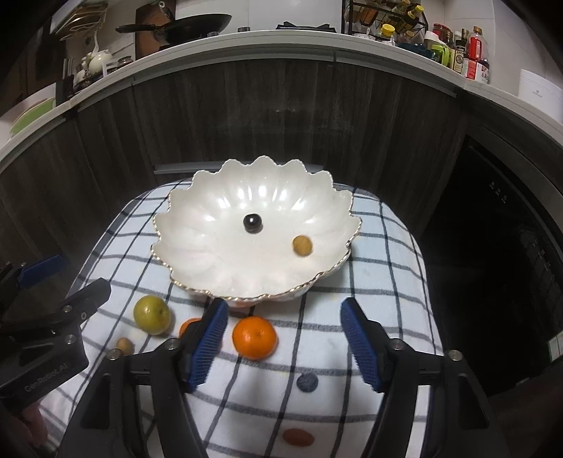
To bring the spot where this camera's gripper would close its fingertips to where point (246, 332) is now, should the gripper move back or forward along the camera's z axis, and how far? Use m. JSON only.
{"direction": "forward", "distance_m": 0.072}

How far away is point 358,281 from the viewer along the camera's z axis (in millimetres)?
278

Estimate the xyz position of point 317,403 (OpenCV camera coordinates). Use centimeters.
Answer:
(3.3, 16.3, 17.4)

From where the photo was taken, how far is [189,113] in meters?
0.50

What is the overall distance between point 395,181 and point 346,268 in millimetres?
462

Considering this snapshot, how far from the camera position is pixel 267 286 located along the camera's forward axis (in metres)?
0.27

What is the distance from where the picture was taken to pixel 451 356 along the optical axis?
60mm

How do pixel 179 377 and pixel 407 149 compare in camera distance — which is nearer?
pixel 179 377

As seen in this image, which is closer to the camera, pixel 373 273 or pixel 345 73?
pixel 373 273

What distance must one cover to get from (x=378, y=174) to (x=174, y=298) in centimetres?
61.4

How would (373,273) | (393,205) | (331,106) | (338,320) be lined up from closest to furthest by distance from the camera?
(338,320) → (373,273) → (331,106) → (393,205)

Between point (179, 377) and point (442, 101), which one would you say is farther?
point (442, 101)

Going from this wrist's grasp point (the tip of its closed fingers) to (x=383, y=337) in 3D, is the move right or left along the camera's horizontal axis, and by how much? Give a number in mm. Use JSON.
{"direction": "right", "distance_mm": 40}

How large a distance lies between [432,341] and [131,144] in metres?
0.94

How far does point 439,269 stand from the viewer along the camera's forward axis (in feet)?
1.84

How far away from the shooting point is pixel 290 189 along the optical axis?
1.229 feet

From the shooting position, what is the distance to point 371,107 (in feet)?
1.47

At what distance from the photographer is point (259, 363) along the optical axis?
20.7 centimetres

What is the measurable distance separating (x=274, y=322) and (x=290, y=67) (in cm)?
54.2

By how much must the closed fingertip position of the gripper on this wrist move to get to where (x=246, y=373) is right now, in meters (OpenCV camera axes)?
(-0.042, 0.103, 0.070)

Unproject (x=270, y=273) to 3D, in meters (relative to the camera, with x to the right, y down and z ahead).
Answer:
(-0.018, 0.040, 0.285)

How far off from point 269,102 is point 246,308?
1.624 ft

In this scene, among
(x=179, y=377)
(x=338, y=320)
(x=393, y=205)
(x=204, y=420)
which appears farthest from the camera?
(x=393, y=205)

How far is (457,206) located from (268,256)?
561mm

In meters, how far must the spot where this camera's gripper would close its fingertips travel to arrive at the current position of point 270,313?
0.13

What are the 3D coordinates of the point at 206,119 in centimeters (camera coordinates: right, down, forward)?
(-22.0, -34.8, 51.7)

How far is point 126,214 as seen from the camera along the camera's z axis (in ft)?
1.21
